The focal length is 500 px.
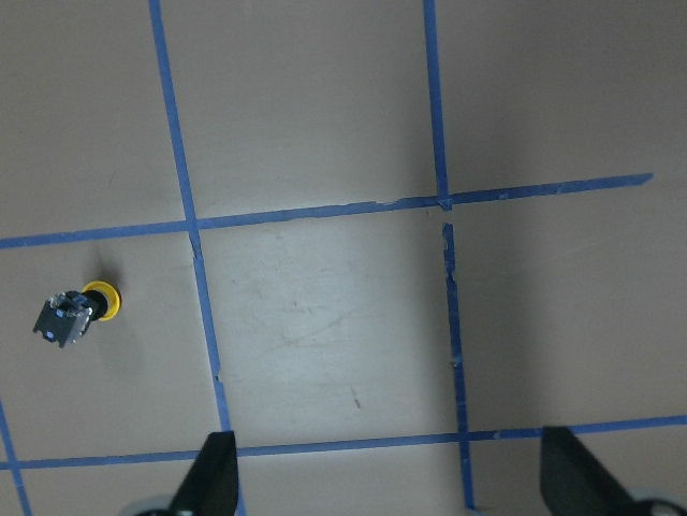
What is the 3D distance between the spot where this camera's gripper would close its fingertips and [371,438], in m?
0.371

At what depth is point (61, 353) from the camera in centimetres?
50.8

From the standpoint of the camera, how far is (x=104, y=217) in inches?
18.80

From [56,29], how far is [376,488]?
21.19 inches

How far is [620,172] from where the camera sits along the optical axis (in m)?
0.446

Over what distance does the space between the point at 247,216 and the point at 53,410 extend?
0.973 ft

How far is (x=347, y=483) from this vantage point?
0.521 metres

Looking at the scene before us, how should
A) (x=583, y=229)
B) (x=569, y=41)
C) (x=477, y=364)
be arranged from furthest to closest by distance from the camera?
1. (x=477, y=364)
2. (x=583, y=229)
3. (x=569, y=41)

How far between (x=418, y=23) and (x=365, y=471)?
17.11 inches

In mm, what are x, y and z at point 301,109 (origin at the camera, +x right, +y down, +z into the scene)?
(-41, -136, 449)

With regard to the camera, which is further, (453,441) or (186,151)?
(453,441)

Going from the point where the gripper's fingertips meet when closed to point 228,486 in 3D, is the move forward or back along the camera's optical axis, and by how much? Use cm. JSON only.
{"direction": "back", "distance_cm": 2.5}

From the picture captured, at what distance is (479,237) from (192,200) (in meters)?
0.271

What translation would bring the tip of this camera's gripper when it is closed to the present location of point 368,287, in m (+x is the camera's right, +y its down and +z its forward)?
(0.009, -0.031, 0.318)

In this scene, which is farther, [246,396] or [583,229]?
[246,396]

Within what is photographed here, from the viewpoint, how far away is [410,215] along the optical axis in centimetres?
46.3

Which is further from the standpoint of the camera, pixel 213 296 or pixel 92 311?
pixel 213 296

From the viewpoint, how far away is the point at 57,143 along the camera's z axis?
0.466 m

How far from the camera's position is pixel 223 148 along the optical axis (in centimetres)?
45.9

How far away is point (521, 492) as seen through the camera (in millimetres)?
513

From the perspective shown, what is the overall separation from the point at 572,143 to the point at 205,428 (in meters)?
0.451

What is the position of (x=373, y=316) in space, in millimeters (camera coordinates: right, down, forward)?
(26, 55, 484)

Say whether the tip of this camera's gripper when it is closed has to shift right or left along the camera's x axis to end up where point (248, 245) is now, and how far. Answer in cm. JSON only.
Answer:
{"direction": "left", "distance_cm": 10.6}

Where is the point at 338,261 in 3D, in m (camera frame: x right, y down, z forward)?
(-0.007, 0.002, 0.475)

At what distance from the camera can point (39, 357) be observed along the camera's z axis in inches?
20.08

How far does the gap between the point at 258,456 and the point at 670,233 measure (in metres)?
0.455

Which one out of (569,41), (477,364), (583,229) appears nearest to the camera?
(569,41)
